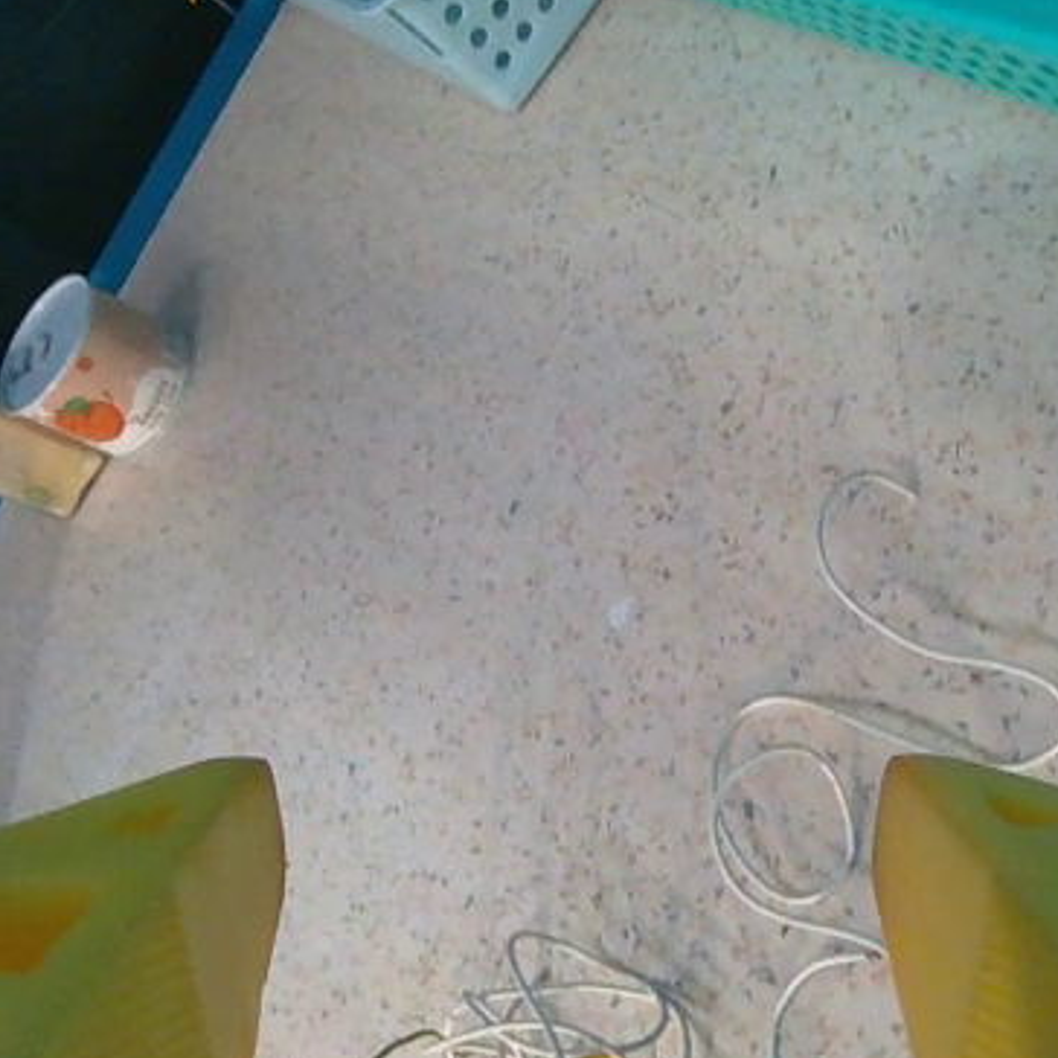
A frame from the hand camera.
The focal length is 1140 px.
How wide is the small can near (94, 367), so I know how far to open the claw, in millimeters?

89

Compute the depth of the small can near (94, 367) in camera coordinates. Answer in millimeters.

536

